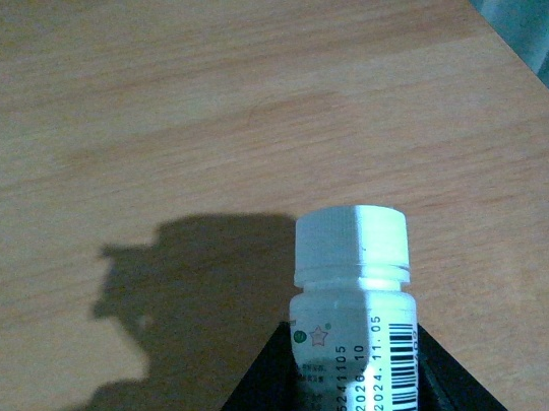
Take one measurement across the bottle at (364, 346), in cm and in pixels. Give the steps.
True size ≈ 2.5 cm
Edges: (292, 346), (417, 346)
Size in pixels = 417 − 292 = 125 px
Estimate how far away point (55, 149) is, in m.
0.16
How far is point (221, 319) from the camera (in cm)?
12.0
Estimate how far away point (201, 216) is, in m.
0.14
